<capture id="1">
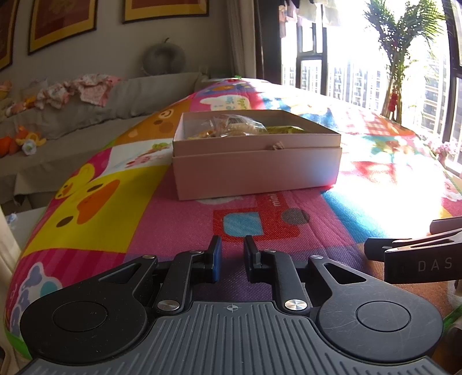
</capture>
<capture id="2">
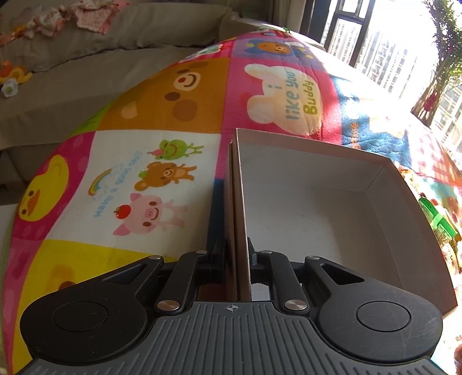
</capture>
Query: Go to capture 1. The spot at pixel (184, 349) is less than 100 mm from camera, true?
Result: Yep
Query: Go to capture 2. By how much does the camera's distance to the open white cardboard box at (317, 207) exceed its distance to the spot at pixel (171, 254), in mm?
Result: 41
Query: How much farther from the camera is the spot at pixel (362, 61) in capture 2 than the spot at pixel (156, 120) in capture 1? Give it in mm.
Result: 1617
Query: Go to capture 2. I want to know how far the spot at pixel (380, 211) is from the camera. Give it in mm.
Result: 207
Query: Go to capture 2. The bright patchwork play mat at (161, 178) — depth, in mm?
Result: 232
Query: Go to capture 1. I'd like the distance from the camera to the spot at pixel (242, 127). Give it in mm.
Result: 274
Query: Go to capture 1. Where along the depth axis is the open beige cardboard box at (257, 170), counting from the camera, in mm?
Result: 231
